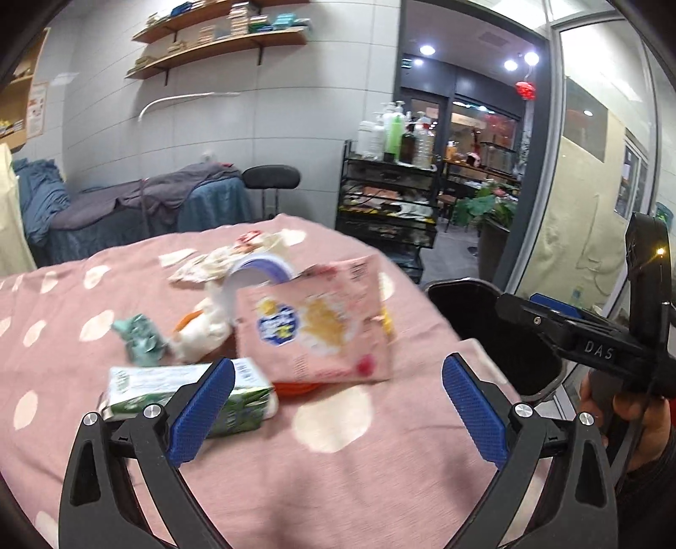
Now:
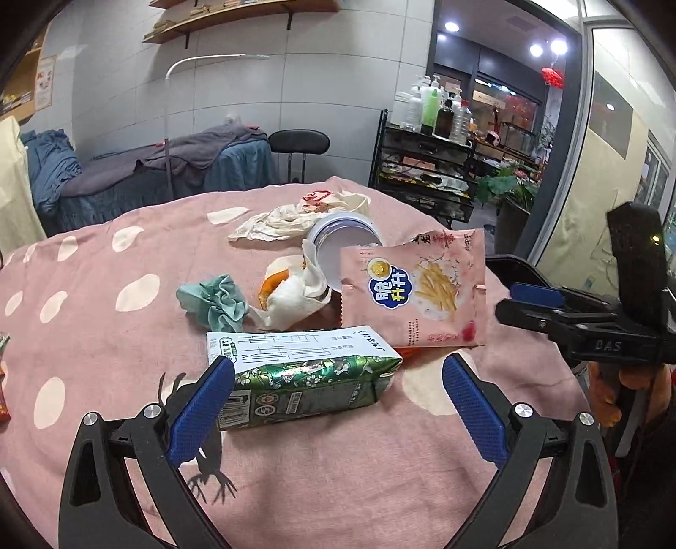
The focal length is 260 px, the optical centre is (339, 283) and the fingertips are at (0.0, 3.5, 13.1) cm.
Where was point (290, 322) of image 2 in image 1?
[199, 356]
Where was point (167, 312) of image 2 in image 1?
[114, 343]
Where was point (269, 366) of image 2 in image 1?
[150, 395]
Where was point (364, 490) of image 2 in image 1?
[223, 504]
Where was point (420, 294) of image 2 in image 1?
[307, 330]
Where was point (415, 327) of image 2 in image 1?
[303, 363]
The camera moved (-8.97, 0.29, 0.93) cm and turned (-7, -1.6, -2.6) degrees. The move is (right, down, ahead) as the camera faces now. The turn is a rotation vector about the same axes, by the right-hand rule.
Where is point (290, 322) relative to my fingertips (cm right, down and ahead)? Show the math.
Same point in image 1: (199, 356)
Lens distortion: too large to triangulate
Depth ≈ 21.3 cm
Right of the camera = (x - centre x) · depth / focal length = (290 - 339) · 21.3 / 260 = -4.0 cm
Down from the camera = (y - centre y) · depth / focal length = (322 - 283) · 21.3 / 260 = 3.2 cm
Offset = (right, down, depth) - fingertips = (-4.0, 3.2, 21.3) - (0.0, 3.5, 13.1) = (-4.0, -0.3, 8.2) cm
Between the fingers? no
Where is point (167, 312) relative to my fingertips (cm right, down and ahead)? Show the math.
Same point in image 1: (114, 343)
Lens distortion: too large to triangulate
Depth ≈ 22.0 cm
Right of the camera ≈ -17.3 cm
Down from the camera ≈ 2.9 cm
Offset = (right, down, depth) - fingertips = (-17.3, 2.9, 22.0) - (0.0, 3.5, 13.1) = (-17.3, -0.6, 8.9) cm
Between the fingers? no
